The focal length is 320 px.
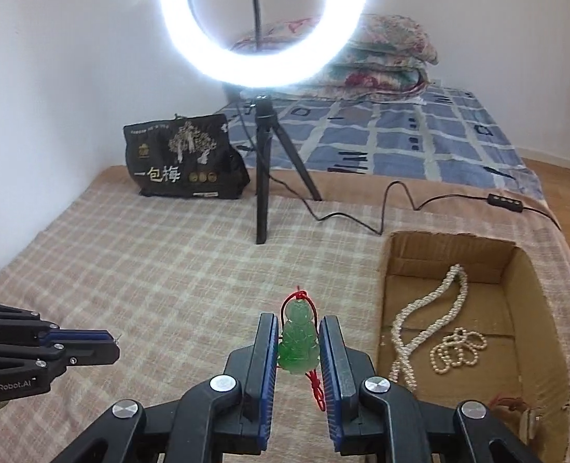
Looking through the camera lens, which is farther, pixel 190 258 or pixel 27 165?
pixel 27 165

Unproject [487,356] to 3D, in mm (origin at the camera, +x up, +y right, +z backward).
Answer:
(-125, 203, -257)

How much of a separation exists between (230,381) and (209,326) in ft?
0.923

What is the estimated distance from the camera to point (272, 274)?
0.395 m

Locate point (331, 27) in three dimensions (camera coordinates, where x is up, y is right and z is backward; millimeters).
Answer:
(221, 49, -293)

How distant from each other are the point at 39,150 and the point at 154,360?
0.535 m

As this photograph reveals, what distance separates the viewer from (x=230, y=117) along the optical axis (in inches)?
41.25

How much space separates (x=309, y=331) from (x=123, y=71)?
85.3cm

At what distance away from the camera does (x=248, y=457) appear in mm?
219

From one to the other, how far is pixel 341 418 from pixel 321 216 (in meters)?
0.424

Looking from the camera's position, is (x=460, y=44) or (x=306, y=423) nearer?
(x=306, y=423)

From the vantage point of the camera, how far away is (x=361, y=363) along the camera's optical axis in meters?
0.086

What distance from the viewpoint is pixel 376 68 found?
0.976m

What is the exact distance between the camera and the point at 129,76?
714 millimetres

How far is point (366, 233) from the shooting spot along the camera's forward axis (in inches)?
17.38

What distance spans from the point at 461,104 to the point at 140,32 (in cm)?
114.4

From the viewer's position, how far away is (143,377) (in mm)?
288

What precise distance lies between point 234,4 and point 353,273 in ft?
4.151

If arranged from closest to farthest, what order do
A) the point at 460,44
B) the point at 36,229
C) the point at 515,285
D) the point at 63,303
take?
the point at 515,285 → the point at 63,303 → the point at 36,229 → the point at 460,44

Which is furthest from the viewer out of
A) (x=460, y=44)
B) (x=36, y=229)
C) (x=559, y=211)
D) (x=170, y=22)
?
(x=460, y=44)

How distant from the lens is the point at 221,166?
1.714 ft

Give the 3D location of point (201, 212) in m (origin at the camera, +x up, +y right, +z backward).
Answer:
(0.032, -0.141, -0.527)
